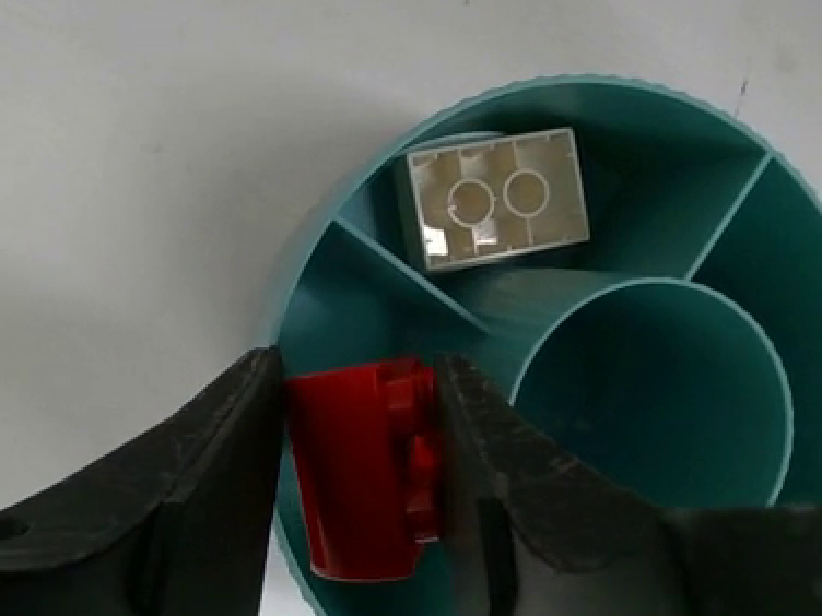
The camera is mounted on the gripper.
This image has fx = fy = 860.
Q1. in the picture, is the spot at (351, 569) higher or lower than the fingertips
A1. Lower

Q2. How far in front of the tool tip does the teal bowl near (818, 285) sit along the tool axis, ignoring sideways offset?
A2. 5.1 cm

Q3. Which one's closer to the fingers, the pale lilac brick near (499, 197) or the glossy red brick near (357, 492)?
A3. The glossy red brick

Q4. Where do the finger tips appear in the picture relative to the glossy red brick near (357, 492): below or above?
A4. Above

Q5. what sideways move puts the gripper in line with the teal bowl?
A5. 11.5 cm to the right

